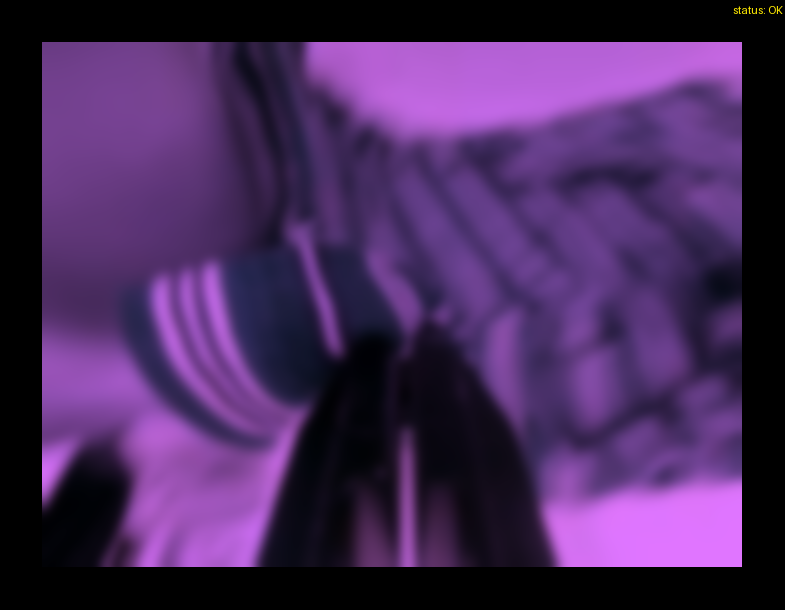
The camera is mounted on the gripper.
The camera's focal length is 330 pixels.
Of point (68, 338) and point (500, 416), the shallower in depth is point (500, 416).
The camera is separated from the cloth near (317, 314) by 3 in.
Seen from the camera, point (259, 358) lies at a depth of 3 in.
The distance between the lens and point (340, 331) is 3 in.
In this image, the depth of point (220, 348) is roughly 3 in.
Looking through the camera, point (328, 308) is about 3 in away.
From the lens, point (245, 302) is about 3 in away.
